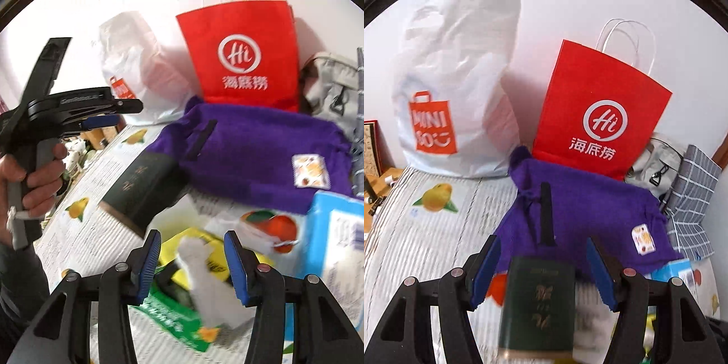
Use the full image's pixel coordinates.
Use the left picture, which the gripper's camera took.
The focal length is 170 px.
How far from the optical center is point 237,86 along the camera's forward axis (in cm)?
31.8

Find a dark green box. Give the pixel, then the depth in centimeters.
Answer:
(138, 184), 23.6 centimeters

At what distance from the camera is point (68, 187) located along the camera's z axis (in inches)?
36.60

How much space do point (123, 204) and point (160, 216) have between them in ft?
0.214

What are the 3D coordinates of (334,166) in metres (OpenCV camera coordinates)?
(0.239, -0.029, 0.192)

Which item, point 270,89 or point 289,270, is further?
point 270,89

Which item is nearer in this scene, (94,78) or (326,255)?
(326,255)

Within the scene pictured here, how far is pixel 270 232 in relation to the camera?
7.66 inches

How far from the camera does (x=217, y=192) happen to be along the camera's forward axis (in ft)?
0.792

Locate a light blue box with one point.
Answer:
(339, 252)

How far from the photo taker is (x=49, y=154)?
0.140m

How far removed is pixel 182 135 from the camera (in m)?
0.350

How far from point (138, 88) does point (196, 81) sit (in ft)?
0.516

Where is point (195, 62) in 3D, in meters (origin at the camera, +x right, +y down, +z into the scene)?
(0.026, -0.271, 0.323)

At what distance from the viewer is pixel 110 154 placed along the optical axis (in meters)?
0.456

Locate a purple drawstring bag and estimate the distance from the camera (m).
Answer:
(244, 151), 0.295 m

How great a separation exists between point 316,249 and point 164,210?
0.537 feet

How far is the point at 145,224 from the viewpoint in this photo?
0.230 meters

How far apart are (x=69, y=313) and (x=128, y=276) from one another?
0.036 m
